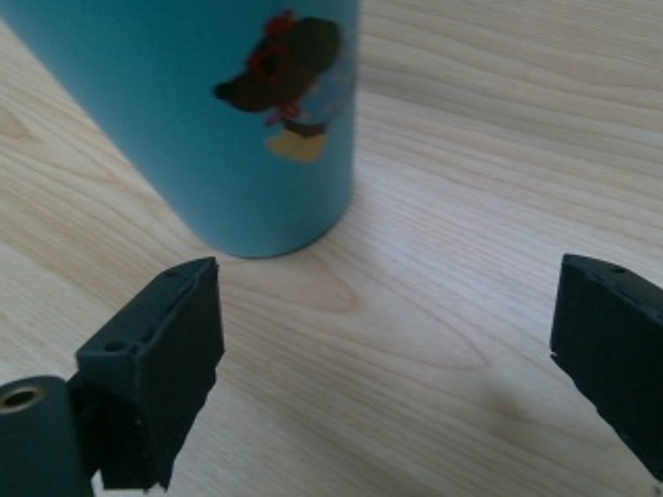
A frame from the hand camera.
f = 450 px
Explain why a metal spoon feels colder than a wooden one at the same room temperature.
Metal conducts heat away from your hand faster than wood does.
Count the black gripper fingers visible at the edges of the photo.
Two
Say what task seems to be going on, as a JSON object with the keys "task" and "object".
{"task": "possibly reaching to grasp or having just released an object", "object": "blue cup-like container"}
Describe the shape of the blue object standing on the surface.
Roughly cylindrical
what is distance of the cup at <220, 114> to the camera
Use a full sentence.
The camera sees the cup at <220, 114> at a depth of 92 millimeters.
